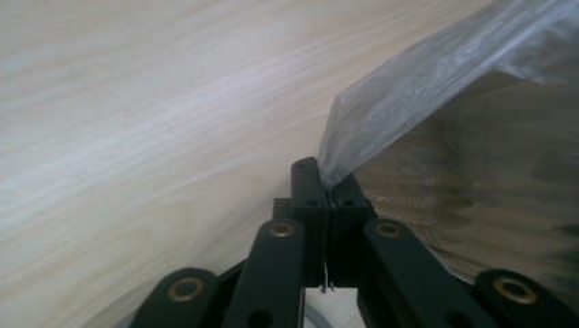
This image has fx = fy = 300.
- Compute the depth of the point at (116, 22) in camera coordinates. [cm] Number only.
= 18.8
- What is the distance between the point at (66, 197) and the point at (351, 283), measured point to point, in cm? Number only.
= 17.7
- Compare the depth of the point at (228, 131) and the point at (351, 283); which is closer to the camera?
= point at (351, 283)
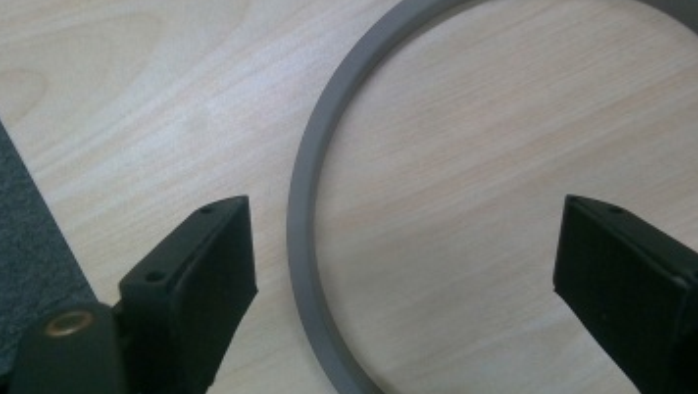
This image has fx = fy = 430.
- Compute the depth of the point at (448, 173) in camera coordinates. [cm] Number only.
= 16.8
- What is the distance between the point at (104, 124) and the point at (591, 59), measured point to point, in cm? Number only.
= 19.2
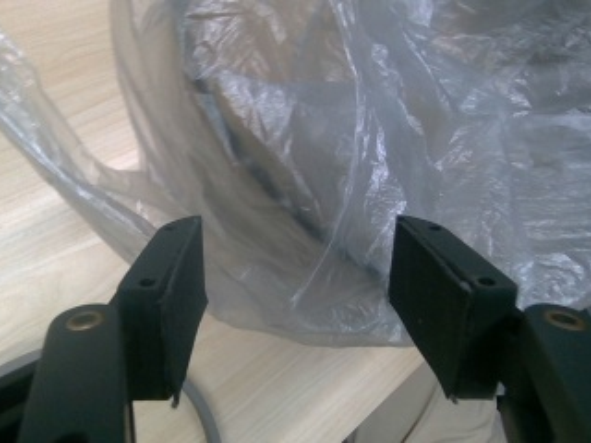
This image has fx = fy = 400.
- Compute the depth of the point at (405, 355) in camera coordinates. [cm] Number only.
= 40.9
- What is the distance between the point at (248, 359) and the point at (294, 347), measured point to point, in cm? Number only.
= 4.4
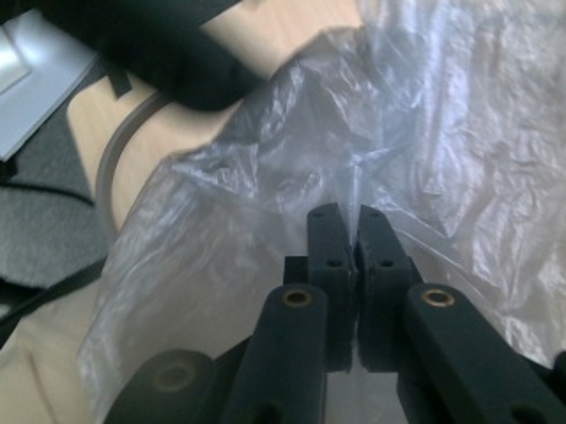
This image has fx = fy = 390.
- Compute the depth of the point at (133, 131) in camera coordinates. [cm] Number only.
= 43.0
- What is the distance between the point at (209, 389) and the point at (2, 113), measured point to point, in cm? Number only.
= 167.1
